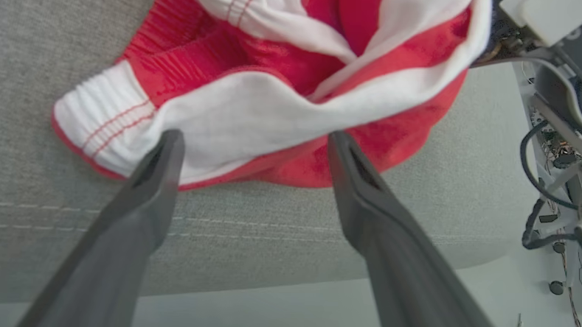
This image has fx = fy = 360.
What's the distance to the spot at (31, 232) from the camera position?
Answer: 10.7 cm.
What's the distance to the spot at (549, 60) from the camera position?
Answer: 14.2 cm.
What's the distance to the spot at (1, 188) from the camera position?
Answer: 9.8 cm.
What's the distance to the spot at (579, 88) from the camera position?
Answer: 14.2 cm.
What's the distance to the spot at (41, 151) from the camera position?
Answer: 10.4 cm.
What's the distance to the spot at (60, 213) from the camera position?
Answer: 11.2 cm.
